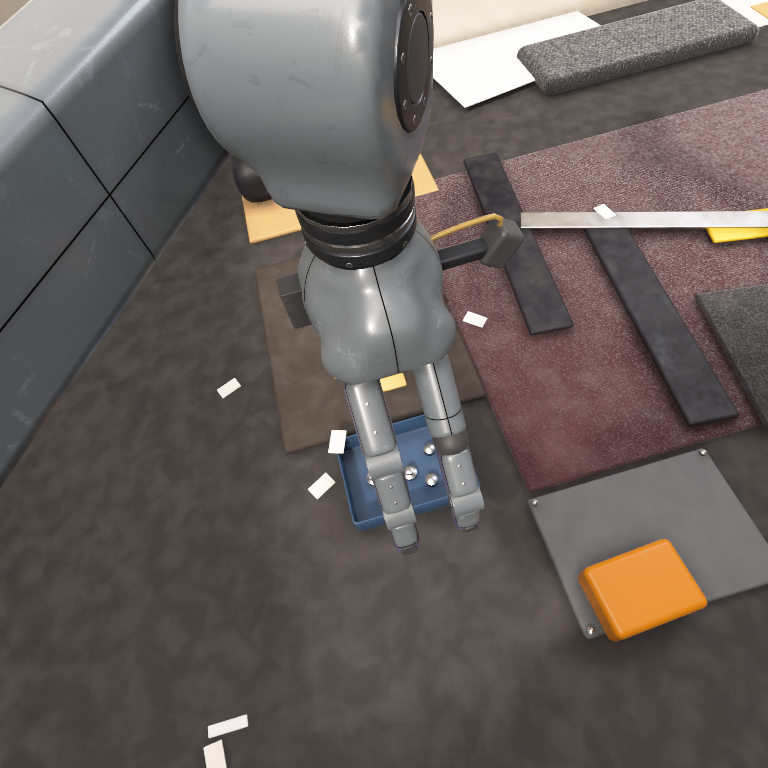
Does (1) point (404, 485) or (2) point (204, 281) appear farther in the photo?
(2) point (204, 281)

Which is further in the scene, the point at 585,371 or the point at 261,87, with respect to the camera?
the point at 585,371

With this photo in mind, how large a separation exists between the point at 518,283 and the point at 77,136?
3.288 ft

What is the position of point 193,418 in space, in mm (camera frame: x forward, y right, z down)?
(1027, -388, 70)

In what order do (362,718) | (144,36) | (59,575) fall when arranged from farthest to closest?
(59,575) > (362,718) > (144,36)

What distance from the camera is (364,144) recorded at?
17.7cm

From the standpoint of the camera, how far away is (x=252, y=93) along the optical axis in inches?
6.80

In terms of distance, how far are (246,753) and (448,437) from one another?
27.11 inches

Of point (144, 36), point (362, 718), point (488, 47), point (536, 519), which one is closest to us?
point (144, 36)

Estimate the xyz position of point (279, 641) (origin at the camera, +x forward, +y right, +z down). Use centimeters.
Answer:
(79.3, -16.4, 40.5)

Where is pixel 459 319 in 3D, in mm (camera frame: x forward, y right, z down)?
(1063, 159, -136)

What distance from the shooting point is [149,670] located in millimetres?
793

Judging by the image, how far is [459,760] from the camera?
690 millimetres

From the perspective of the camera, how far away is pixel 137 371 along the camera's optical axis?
1107 mm

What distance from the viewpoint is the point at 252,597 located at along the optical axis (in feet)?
2.73

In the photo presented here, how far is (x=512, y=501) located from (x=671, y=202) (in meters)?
0.82

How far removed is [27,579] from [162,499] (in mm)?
258

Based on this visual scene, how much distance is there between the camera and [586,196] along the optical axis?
1209 millimetres

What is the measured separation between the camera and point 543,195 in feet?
4.03

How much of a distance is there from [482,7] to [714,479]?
1527mm

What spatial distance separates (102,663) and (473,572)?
0.61 meters

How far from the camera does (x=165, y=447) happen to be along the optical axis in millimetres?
999

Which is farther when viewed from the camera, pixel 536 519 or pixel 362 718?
pixel 536 519
